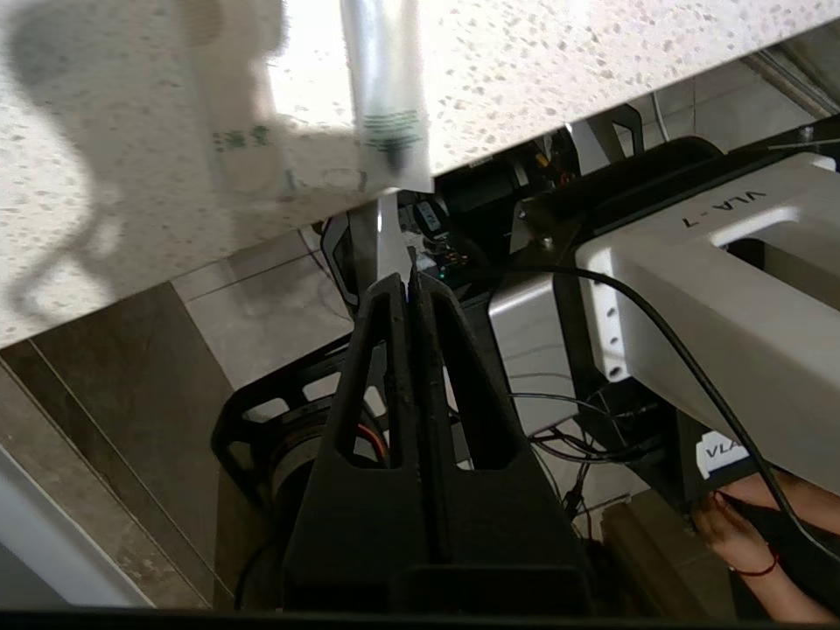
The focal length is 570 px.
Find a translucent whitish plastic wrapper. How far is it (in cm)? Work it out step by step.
Pixel: (404, 145)
Edge pixels: (352, 99), (422, 92)
Span in the image = √((422 − 352)² + (99 − 92)²) = 70 px
Real span ≈ 3.2 cm
Depth = focal length × real span ÷ span in the image = 570 × 3.2 ÷ 70 = 26.1 cm
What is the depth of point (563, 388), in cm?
45.5
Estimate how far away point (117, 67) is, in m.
0.236
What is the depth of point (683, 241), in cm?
38.5
